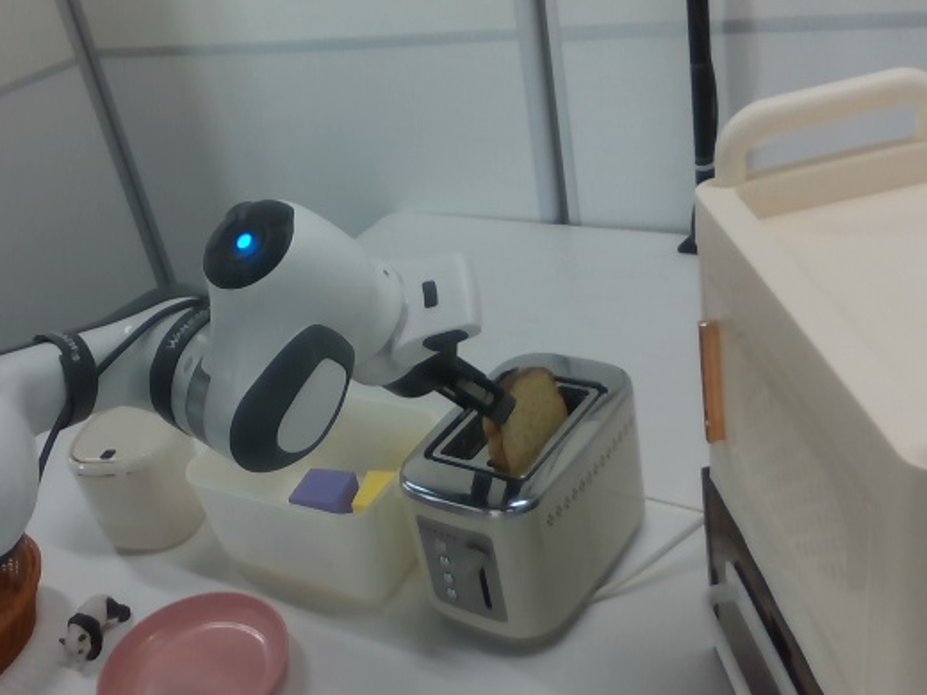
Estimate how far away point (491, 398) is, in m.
0.872
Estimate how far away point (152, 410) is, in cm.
79.5
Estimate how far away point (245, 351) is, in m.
0.711
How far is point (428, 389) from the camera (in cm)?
86.5
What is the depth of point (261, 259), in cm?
69.3
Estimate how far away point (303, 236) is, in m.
0.700
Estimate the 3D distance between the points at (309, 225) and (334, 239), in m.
0.024
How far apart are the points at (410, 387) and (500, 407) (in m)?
0.085
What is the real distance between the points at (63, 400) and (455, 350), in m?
0.310
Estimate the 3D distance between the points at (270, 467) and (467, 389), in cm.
20.6
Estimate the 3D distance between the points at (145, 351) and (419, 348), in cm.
19.9
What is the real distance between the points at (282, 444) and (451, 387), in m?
0.197
